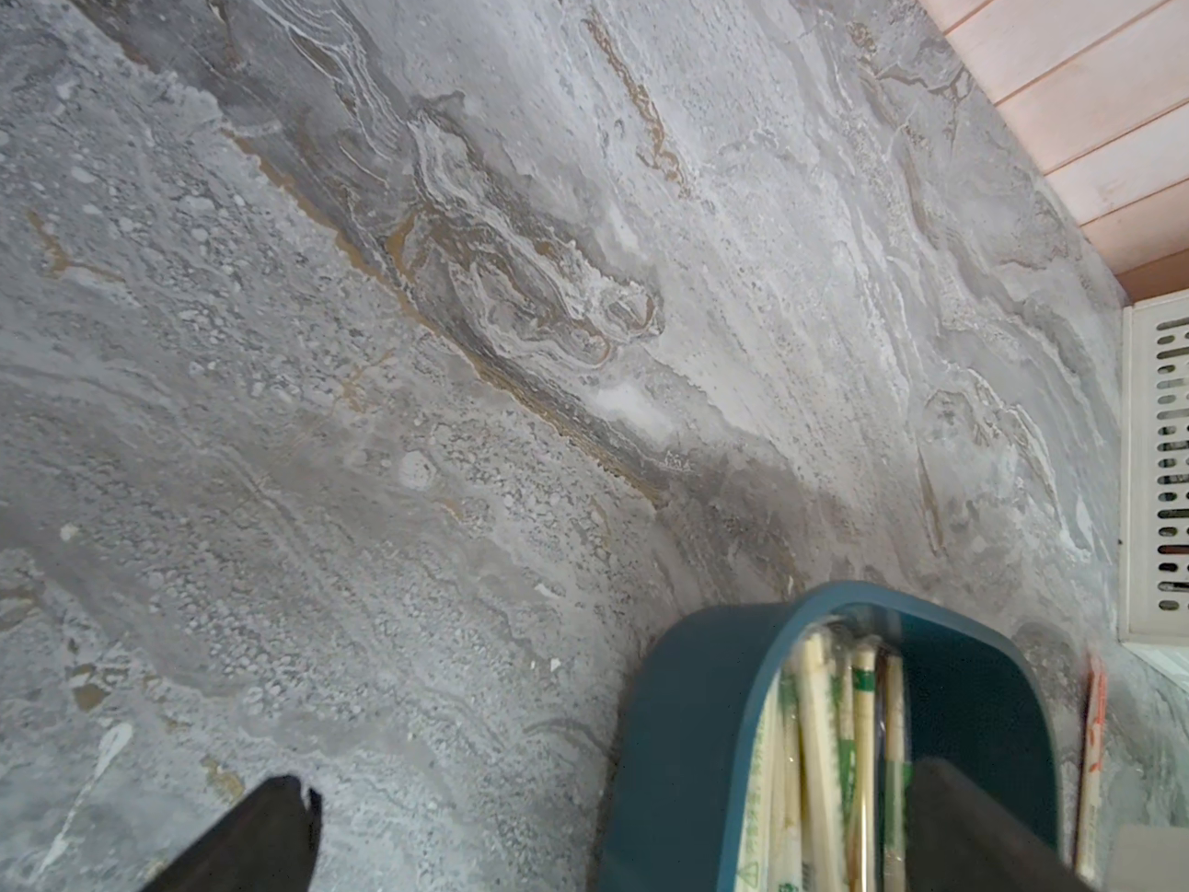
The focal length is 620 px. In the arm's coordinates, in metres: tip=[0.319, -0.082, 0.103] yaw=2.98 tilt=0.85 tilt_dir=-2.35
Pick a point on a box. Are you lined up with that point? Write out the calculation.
Box: at (675, 788)
Going straight down, the gripper lands at: (425, 698)
Error right in the picture ≈ 0.053 m
Error up in the picture ≈ -0.020 m
Picture right, in the arm's axes = (cos(yaw), sin(yaw)) = (cos(2.98), sin(2.98)) = (-0.987, 0.161)
Picture up, in the arm's axes = (-sin(yaw), cos(yaw)) = (-0.161, -0.987)
Move = error right · picture right + error up · picture up = 0.053 · (-0.987, 0.161) + (-0.020) · (-0.161, -0.987) = (-0.049, 0.028) m
Target = tip + move = (0.319, -0.082) + (-0.049, 0.028) = (0.270, -0.054) m
Distance to move = √((-0.049)² + 0.028²) = 0.056 m
Lined up (within 0.02 m)? 0.056 ≥ 0.02, so no
